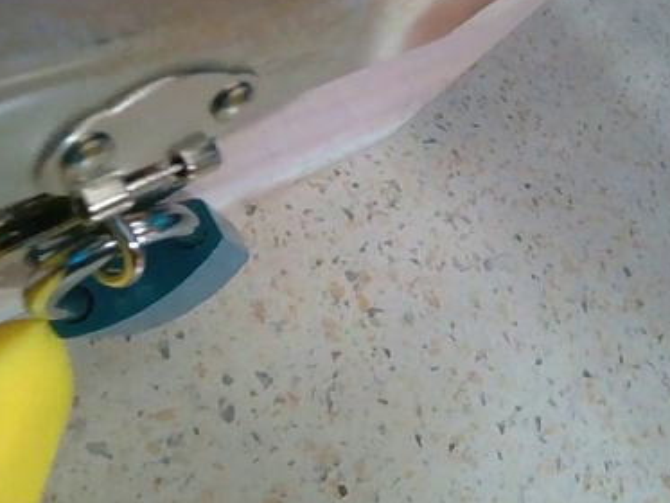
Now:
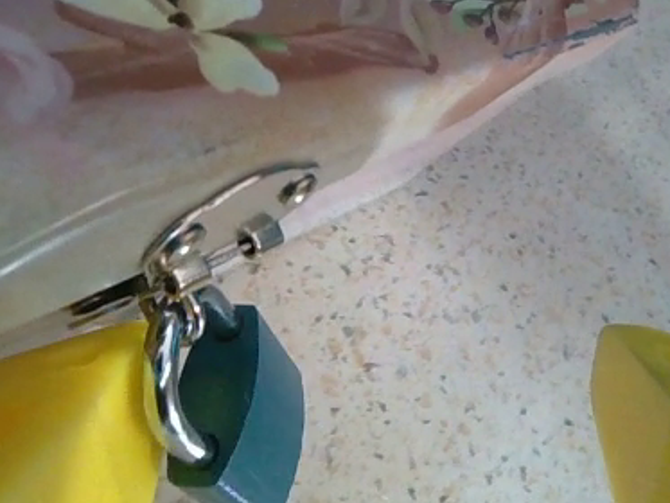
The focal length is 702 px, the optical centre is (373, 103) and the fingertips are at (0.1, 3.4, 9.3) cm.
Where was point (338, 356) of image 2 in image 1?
[340, 300]
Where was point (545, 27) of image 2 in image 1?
out of view
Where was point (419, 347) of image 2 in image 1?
[427, 294]
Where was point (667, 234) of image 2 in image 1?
out of view
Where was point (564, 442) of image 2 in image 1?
[583, 394]
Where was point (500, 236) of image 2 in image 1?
[514, 185]
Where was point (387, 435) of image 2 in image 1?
[392, 381]
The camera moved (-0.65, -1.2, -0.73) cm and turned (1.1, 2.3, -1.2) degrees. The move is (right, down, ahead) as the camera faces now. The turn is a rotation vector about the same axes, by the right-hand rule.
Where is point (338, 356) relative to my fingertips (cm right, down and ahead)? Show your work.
Match in image 1: (340, 300)
Lens distortion: small
Without the rotation = (340, 300) rotated by (-1.1, -2.3, 1.2) degrees = (307, 314)
Disparity in y = 314 - 356 = -42 px
Pixels from centre = 314 - 103 = 211 px
Depth = (focal length * move down - pixels from centre * move ahead) / disparity = (702 * (-1.2) - 211 * (-0.73)) / (-42) = (-842.4 - (-154.03)) / (-42) = -688.37 / (-42) = 16.4 cm
Right of the camera = (x - centre x) * depth / focal length = (338 - 373) * 16.4 / 702 = -0.8 cm
Down from the camera = (y - centre y) * depth / focal length = (356 - 103) * 16.4 / 702 = 5.9 cm
Offset = (right, down, depth) - fingertips = (-0.8, 5.9, 16.4) - (0.1, 3.4, 9.3) = (-0.9, 2.5, 7.1) cm
Is that point where the fingertips would close? no
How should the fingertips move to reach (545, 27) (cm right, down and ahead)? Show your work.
Match in image 1: out of view, so can't triangulate
Depth ≈ 11.6 cm
Right of the camera = (x - centre x) * depth / focal length = (545 - 373) * 11.6 / 702 = 2.8 cm
Down from the camera = (y - centre y) * depth / focal length = (27 - 103) * 11.6 / 702 = -1.3 cm
Offset = (right, down, depth) - fingertips = (2.8, -1.3, 11.6) - (0.1, 3.4, 9.3) = (2.7, -4.7, 2.3) cm
Is that point where the fingertips would close? no
